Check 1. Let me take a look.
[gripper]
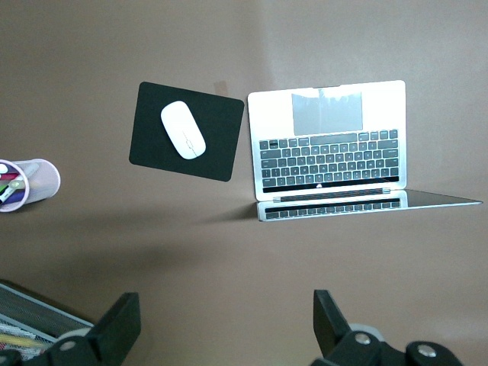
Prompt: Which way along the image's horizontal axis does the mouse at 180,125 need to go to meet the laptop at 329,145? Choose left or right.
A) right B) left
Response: A) right

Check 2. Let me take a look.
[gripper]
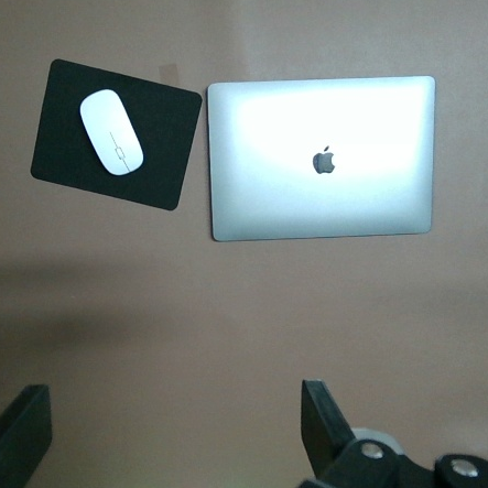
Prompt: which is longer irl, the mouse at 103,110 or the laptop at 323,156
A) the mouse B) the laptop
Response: B) the laptop

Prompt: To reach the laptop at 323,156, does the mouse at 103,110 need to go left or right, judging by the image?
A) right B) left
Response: A) right

